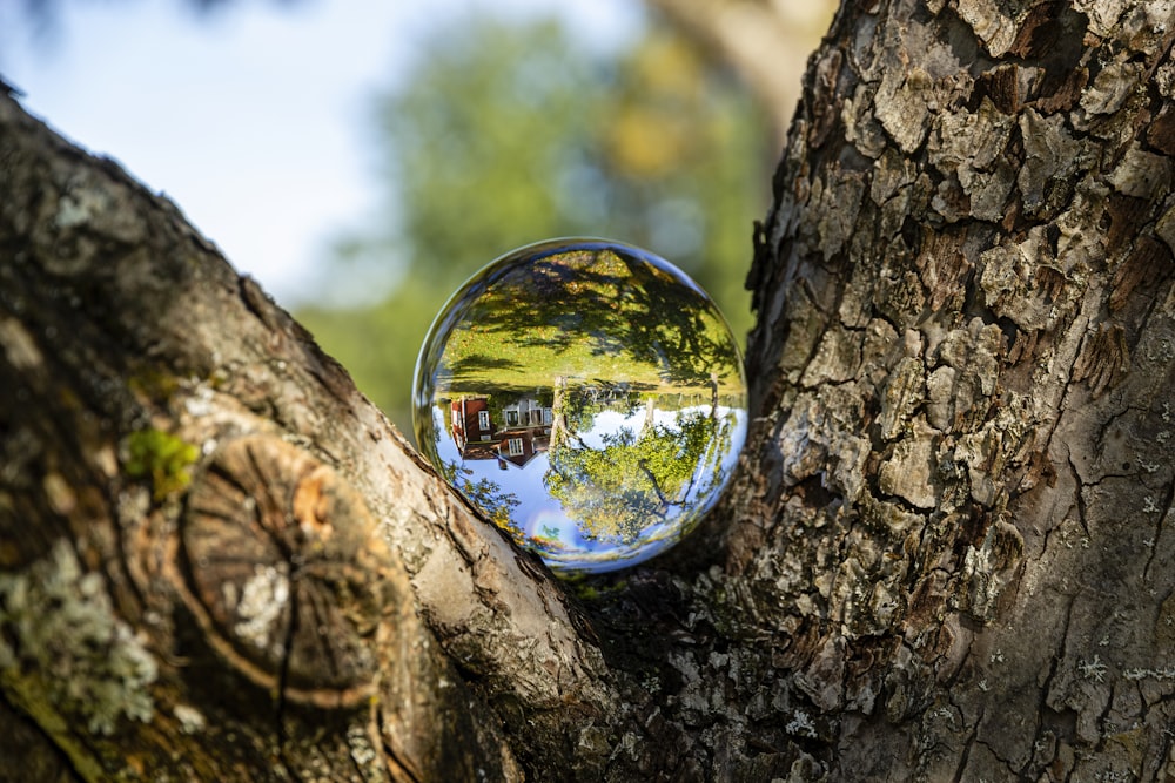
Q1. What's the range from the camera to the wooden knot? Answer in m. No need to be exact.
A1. About 0.25 m

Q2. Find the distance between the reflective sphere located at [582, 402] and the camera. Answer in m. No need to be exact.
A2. About 0.32 m

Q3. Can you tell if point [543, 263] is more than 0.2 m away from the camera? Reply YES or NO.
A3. YES

